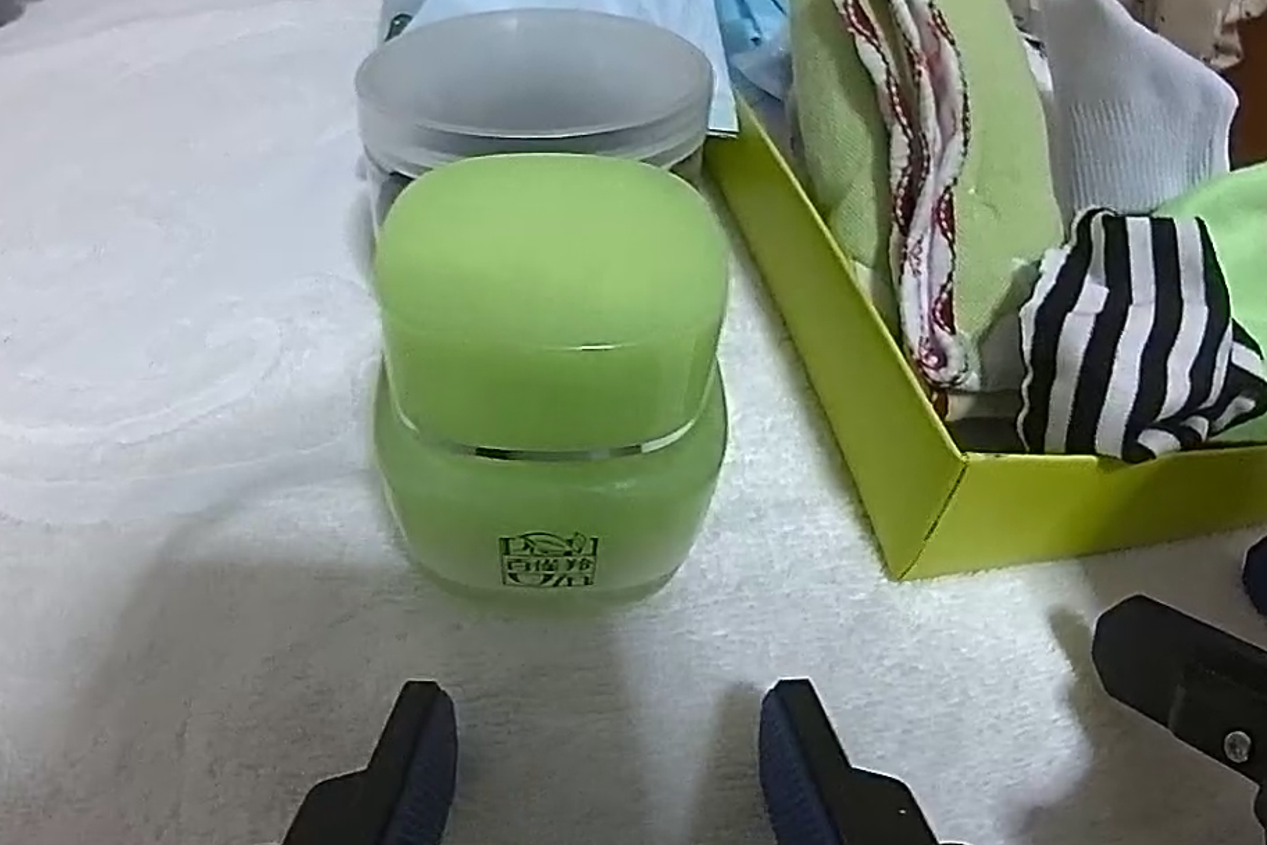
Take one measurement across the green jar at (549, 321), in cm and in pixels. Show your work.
Actual span ≈ 6.6 cm
Opposite edges: (545, 594), (553, 156)
Span in pixels = √((553 - 545)² + (594 - 156)²) = 438 px
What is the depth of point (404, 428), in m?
0.114
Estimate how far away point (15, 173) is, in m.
0.234
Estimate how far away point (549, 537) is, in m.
0.120
